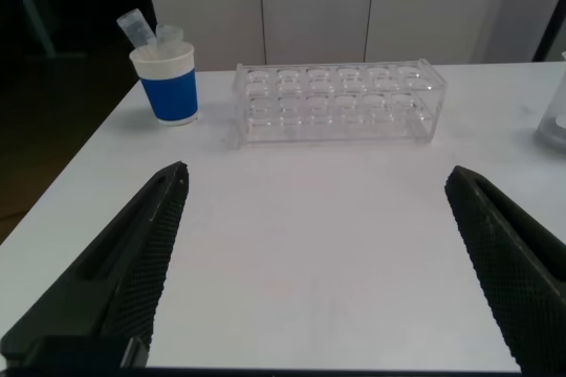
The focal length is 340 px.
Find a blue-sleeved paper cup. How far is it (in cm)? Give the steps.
Pixel: (167, 74)
Endpoints: (144, 87), (195, 82)
Apparent size = sqrt((195 - 144)^2 + (87 - 82)^2) = 51 px
True size ≈ 6.3 cm
Depth = focal length * true size / apparent size = 340 * 6.3 / 51 = 42.0 cm
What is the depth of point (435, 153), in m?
0.396
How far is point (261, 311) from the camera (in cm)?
25.0
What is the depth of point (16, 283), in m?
0.275
